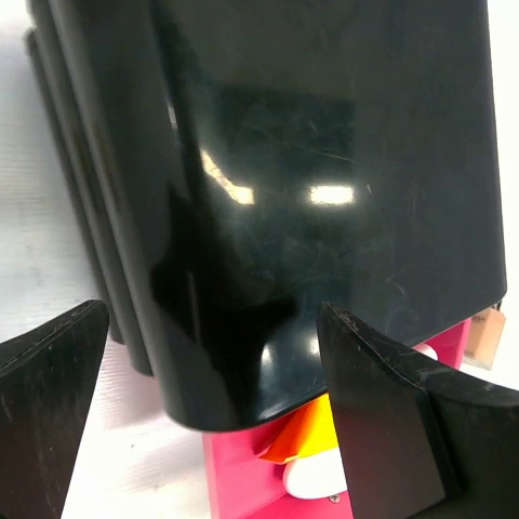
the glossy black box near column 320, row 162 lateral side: right
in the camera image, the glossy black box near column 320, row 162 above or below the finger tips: above
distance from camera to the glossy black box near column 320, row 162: 15.2 centimetres
